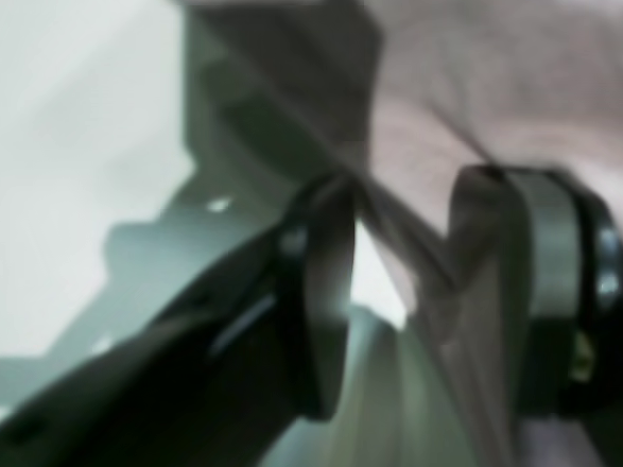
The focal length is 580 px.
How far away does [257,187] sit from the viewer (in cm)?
14.0

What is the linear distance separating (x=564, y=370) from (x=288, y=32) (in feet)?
0.309

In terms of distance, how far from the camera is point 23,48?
0.501ft

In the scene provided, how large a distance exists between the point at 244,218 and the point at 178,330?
0.204 feet

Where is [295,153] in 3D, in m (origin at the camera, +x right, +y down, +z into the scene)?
(-0.003, -0.018, 0.136)

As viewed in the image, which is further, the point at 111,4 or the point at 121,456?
the point at 111,4

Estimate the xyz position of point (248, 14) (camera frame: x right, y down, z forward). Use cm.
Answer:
(-1.3, -4.9, 13.8)

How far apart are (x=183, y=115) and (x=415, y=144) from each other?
0.181ft

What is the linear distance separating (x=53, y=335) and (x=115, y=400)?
0.325 ft

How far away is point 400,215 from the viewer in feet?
0.409

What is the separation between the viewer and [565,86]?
0.394 ft

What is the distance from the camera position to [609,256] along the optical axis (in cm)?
7.9

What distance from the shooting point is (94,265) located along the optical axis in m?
0.153

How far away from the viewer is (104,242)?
0.152 m

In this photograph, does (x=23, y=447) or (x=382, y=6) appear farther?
(x=382, y=6)

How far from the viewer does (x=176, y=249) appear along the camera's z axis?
0.148 meters

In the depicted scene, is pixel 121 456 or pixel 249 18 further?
pixel 249 18

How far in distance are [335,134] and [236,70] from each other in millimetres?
29

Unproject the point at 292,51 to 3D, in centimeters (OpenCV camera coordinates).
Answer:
(-0.3, -4.0, 13.4)

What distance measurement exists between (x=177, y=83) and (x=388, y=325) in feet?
0.244

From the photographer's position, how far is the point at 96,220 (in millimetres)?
152
